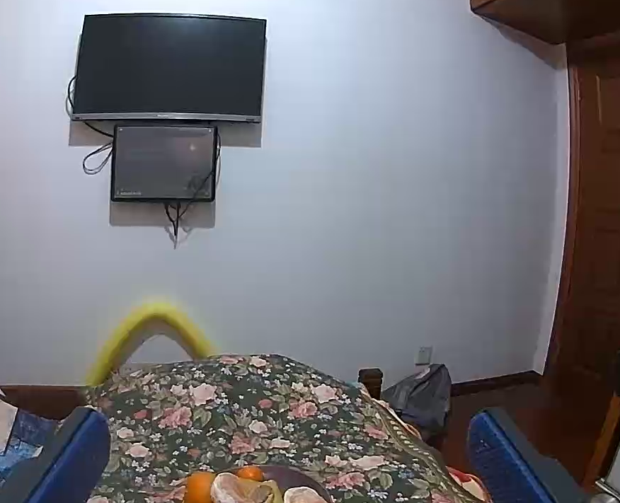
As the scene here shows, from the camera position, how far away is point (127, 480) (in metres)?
0.57

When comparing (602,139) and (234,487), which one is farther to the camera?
(602,139)

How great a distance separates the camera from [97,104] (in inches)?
55.81

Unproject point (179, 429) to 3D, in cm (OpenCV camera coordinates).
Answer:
(-24.4, 33.1, 74.0)

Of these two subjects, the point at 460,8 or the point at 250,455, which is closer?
the point at 250,455

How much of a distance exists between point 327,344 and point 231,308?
0.46 metres

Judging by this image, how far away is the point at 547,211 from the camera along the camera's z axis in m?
2.22

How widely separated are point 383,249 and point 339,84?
74.7cm

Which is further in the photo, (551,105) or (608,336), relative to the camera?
(551,105)

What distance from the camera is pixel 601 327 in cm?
186.9

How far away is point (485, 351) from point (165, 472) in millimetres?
2011

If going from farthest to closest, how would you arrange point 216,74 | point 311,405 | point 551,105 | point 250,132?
point 551,105, point 250,132, point 216,74, point 311,405

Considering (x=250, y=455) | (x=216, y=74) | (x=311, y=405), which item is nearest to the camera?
(x=250, y=455)

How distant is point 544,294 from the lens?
7.513 ft

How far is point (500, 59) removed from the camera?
2.01 m

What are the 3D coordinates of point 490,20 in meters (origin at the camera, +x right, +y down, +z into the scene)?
(0.978, -1.259, 1.972)

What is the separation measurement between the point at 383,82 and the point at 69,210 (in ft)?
4.67

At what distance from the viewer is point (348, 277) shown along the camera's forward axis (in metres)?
1.88

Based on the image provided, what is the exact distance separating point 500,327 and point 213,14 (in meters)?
2.08

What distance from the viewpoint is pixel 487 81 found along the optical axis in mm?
1997

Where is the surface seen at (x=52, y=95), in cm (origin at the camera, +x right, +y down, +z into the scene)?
(-99.8, -63.5, 141.8)

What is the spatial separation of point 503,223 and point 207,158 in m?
1.51

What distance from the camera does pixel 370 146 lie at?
184.3 cm
